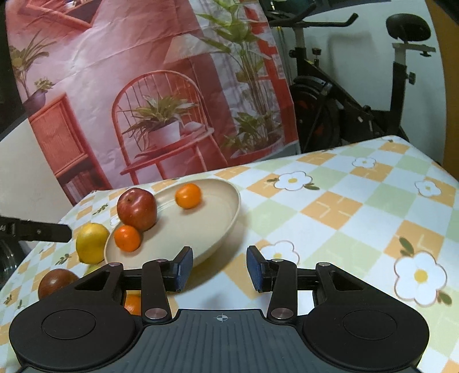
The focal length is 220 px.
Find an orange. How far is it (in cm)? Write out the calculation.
Location: (188, 196)
Endpoints: (175, 200), (201, 192)
Span in the image = √((201 − 175)² + (200 − 192)²) = 27 px
Real span ≈ 3.9 cm
Depth = focal length × real span / span in the image = 220 × 3.9 / 27 = 31.8 cm
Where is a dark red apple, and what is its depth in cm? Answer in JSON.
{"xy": [136, 206], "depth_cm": 27.7}
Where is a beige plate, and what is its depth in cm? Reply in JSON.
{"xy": [201, 228], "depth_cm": 26.9}
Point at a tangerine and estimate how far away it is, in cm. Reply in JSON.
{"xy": [132, 301], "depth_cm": 15.1}
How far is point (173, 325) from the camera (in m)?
0.05
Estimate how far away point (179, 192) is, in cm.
30.5
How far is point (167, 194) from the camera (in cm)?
34.8
